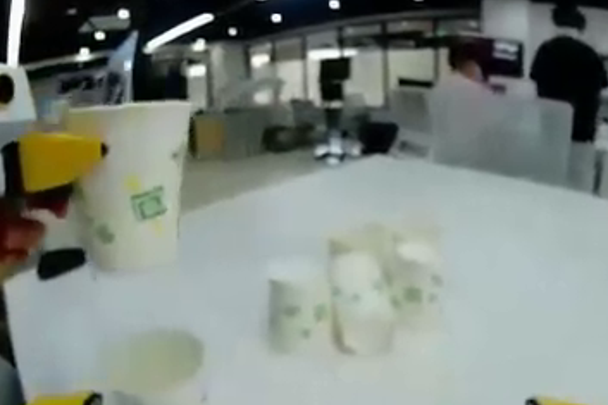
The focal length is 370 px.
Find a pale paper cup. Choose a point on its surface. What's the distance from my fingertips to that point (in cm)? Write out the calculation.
Where the fingertips would meet: at (338, 388), depth ~ 12.8 cm
Pale paper cup: at (360, 290), depth ~ 33.8 cm
Ahead = object depth - fingertip depth = 33.8 - 12.8 = 21.0 cm
Right of the fingertips ~ 3.8 cm
Down from the fingertips ~ -0.7 cm
Straight-line distance = sqrt(ahead**2 + right**2 + down**2) = sqrt(21.0**2 + 3.8**2 + (-0.7)**2) = 21.4 cm
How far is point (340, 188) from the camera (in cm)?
88.4
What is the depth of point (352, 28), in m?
5.04
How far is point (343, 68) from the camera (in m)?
4.42
